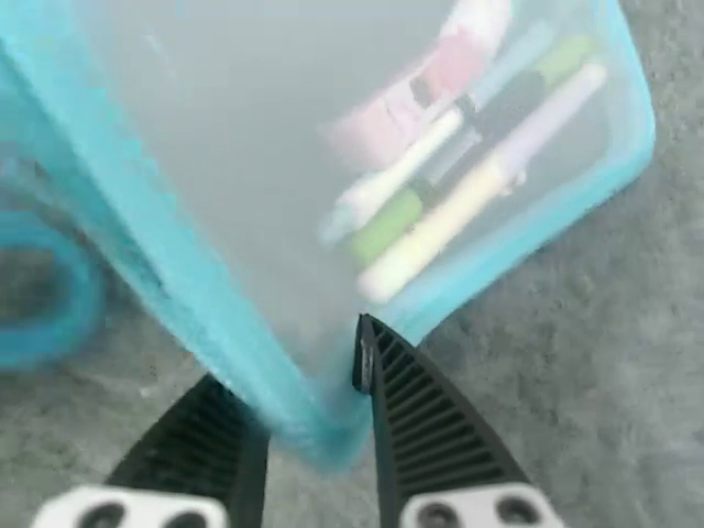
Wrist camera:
[INFO] the spot at pixel <685, 116> camera depth: 22.0 cm.
[INFO] deeper of the spot at pixel <378, 215> and the spot at pixel <558, 84>: The spot at pixel <558, 84>.
[INFO] farther of the spot at pixel <251, 106> and the spot at pixel <521, 360>: The spot at pixel <521, 360>.
[INFO] less depth (the spot at pixel <662, 109> vs the spot at pixel <143, 314>): The spot at pixel <143, 314>.
[INFO] Euclidean distance the spot at pixel <143, 314> to the spot at pixel <558, 84>: 17.4 cm.
[INFO] the spot at pixel <378, 215> to the spot at pixel <685, 116> straight line: 15.7 cm.
